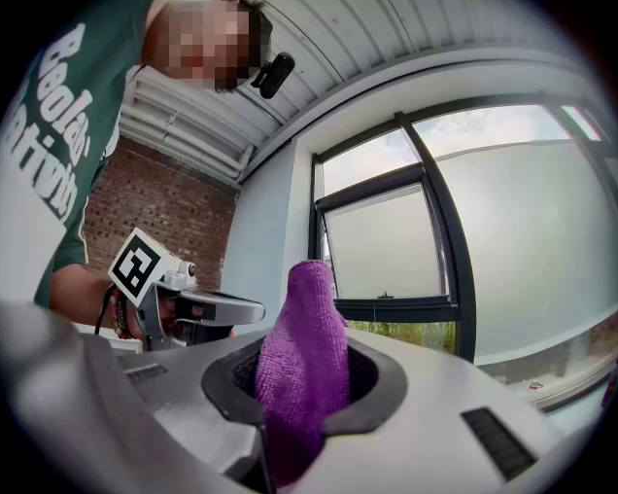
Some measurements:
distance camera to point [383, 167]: 104.4 centimeters
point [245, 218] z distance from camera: 149.3 centimeters
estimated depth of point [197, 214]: 143.9 centimeters
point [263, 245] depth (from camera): 110.3 centimeters
